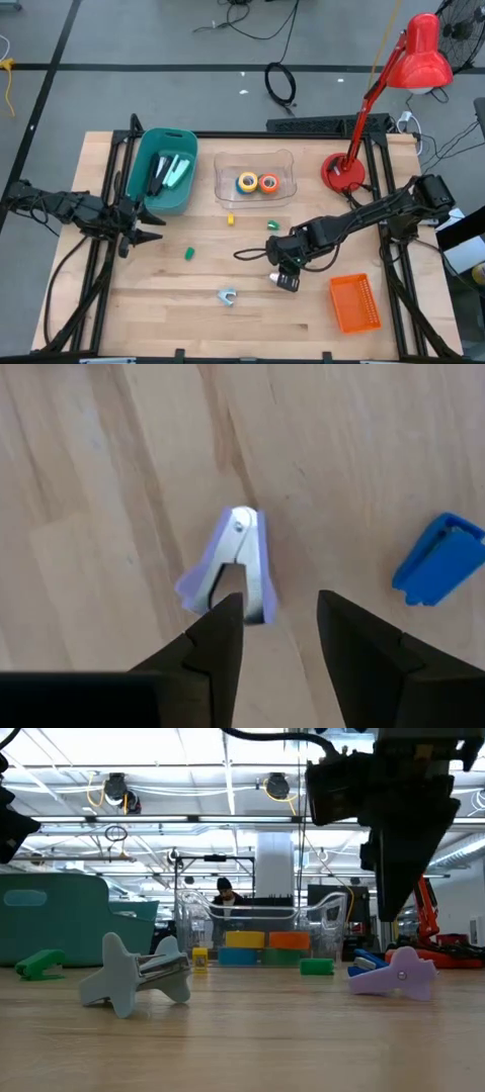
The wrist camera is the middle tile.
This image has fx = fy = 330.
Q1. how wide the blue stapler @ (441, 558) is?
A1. about 1.0 inches

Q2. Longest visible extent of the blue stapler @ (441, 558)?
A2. about 1.5 inches

